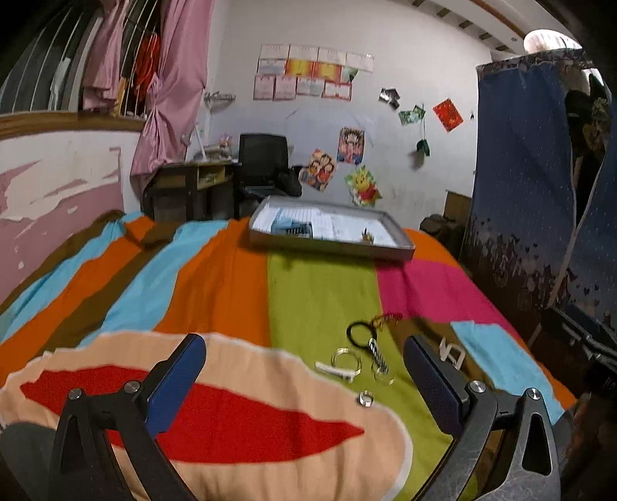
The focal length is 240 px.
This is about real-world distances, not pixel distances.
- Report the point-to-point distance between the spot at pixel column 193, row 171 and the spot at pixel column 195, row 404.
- Roughly 1172 mm
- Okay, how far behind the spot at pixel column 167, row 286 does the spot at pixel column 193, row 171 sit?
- Roughly 643 mm
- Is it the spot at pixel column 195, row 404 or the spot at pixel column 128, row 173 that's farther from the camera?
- The spot at pixel column 128, row 173
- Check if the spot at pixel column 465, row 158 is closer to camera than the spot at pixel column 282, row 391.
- No
